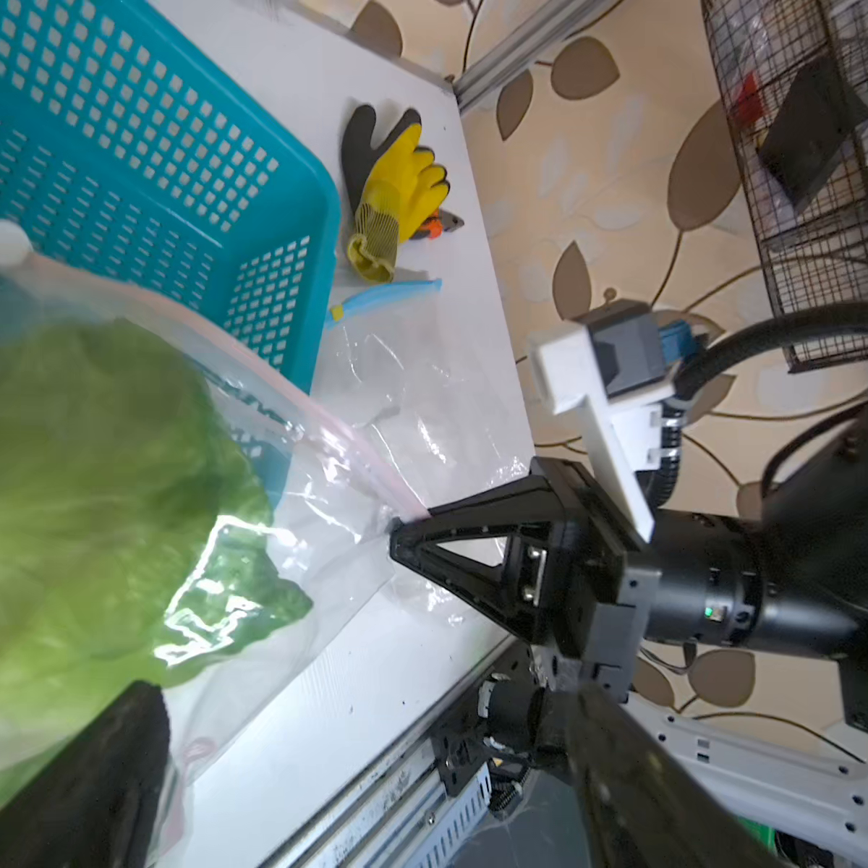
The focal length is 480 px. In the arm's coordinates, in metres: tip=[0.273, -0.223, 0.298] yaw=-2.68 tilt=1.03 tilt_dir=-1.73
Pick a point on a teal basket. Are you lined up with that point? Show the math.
Teal basket: pixel (61, 118)
Spot straight below the gripper: (41, 632)
Gap right in the picture ~ -0.045 m (as if seen from straight overhead; perspective puts the point's pixel right of the landing spot)
Gap up in the picture ~ 0.309 m
Picture right, in the arm's axes = (cos(yaw), sin(yaw)) = (cos(-2.68), sin(-2.68)) = (-0.895, -0.445)
Picture up, in the arm's axes = (-sin(yaw), cos(yaw)) = (0.445, -0.895)
Move = gap right * picture right + gap up * picture up = -0.045 * (-0.895, -0.445) + 0.309 * (0.445, -0.895) = (0.178, -0.257) m
Target = tip + move = (0.273, -0.223) + (0.178, -0.257) = (0.451, -0.480) m
Length of the move = sqrt(0.178**2 + (-0.257)**2) = 0.313 m
Lined up (within 0.02 m)? 0.313 >= 0.02, so no
